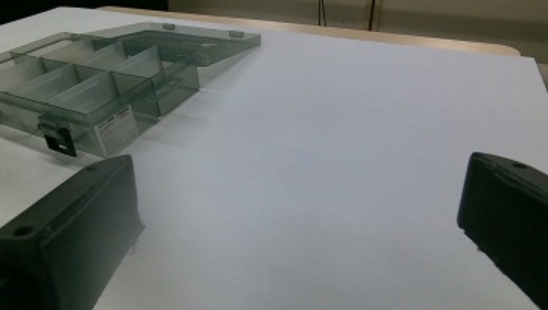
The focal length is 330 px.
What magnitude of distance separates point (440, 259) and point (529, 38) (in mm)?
1595

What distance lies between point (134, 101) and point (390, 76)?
0.250 meters

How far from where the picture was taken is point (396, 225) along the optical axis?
19.3cm

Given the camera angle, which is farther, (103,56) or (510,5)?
(510,5)

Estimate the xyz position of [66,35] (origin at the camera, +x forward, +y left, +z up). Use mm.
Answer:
(373, 243, 139)

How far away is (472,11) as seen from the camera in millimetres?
1347

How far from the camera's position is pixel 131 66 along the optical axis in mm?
303

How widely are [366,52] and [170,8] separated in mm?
1663

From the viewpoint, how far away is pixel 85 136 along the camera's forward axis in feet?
0.770

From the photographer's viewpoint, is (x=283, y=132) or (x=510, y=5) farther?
(x=510, y=5)

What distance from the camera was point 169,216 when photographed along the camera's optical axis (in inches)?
8.06

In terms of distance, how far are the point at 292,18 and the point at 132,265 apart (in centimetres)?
158.8

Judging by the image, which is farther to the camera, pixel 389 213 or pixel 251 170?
pixel 251 170

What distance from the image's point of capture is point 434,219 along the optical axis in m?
0.196

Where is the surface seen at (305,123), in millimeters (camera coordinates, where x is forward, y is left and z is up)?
(280, -27, 26)

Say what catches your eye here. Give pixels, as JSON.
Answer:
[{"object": "clear grey box", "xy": [97, 117]}]

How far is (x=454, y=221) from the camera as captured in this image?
0.194 meters

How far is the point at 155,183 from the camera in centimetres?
22.9
